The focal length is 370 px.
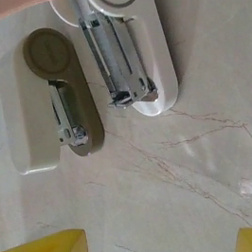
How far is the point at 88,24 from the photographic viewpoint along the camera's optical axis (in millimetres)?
136

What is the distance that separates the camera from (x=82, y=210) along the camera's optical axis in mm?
234

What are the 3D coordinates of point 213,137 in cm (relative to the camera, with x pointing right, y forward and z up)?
(3.3, 13.9, -0.4)

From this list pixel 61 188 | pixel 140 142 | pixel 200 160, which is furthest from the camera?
pixel 61 188

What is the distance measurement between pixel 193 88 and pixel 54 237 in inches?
3.02

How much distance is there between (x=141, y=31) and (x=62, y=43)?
0.065 metres

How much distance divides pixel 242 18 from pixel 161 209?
0.097 meters

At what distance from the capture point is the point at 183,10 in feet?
0.429

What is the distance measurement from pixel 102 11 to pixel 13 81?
0.067 meters

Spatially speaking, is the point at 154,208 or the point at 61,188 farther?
the point at 61,188

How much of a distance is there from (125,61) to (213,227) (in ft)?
0.252

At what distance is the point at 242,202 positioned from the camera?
138 mm

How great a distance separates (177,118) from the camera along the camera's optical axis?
149 mm

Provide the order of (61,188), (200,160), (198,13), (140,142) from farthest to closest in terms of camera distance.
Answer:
(61,188)
(140,142)
(200,160)
(198,13)

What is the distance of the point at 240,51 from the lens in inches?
4.68

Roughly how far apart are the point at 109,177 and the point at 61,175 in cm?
5.2

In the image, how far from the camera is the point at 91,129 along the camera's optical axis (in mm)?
187

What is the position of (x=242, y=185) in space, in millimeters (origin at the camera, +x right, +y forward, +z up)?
(43, 135, -22)

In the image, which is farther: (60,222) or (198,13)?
(60,222)

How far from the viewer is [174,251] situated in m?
0.177

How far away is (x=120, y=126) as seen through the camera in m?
0.179

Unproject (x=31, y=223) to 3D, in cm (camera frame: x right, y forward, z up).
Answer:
(-7.4, 30.4, -7.7)

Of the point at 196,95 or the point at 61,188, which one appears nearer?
the point at 196,95
